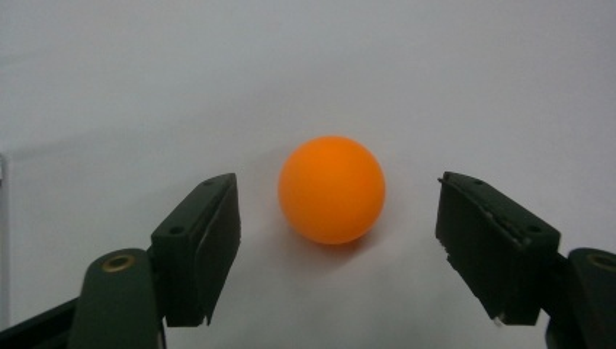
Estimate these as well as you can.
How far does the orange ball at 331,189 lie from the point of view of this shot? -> Approx. 10.5 cm.
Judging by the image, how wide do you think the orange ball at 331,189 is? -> Approx. 3.8 cm.
